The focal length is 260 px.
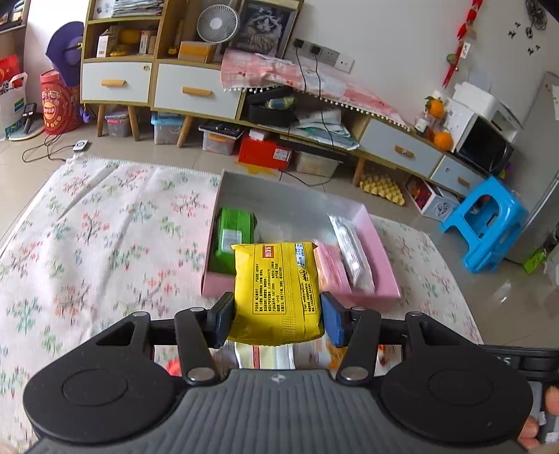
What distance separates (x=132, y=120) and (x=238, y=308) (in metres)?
1.16

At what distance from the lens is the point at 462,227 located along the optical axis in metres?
1.14

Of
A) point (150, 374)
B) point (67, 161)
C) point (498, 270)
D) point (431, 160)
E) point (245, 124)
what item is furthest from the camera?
point (498, 270)

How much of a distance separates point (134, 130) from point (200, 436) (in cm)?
125.0

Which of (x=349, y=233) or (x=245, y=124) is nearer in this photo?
(x=349, y=233)

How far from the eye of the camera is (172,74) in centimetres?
80.4

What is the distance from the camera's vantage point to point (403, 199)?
4.175 feet

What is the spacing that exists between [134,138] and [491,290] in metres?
1.98

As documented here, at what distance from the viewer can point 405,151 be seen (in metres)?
1.07

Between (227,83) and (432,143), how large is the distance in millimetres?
967

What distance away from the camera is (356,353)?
7.0 centimetres

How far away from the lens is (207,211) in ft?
1.21

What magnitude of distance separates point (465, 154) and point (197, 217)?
1347mm

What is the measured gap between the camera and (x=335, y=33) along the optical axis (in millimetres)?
920

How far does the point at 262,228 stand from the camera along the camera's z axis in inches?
14.81

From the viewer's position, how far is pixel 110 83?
77.3cm

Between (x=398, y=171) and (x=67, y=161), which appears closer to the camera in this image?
(x=67, y=161)

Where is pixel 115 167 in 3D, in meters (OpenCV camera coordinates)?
(-0.277, -0.120, 0.372)

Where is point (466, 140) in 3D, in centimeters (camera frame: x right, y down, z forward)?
(95.1, -48.5, 98.4)

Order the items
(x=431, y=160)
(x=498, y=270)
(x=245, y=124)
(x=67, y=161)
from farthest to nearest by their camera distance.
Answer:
1. (x=498, y=270)
2. (x=431, y=160)
3. (x=245, y=124)
4. (x=67, y=161)

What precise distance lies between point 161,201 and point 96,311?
0.621 feet

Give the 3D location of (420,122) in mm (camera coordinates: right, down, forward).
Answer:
(680, -549, 1015)

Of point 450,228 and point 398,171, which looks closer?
point 450,228
